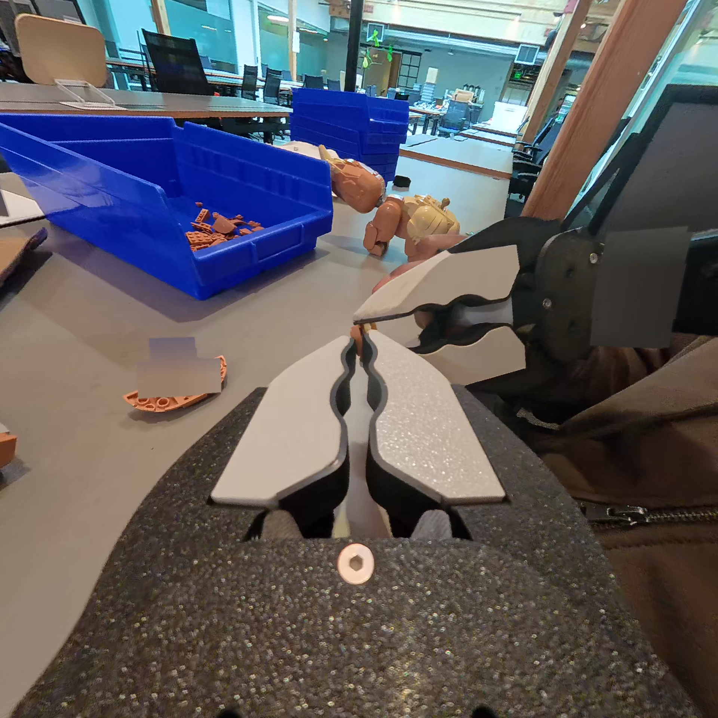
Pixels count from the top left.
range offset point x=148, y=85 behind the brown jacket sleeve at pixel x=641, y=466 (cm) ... 424.3
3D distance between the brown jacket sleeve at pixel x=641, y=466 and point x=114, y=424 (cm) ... 30.6
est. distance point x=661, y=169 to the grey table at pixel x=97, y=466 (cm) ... 99.4
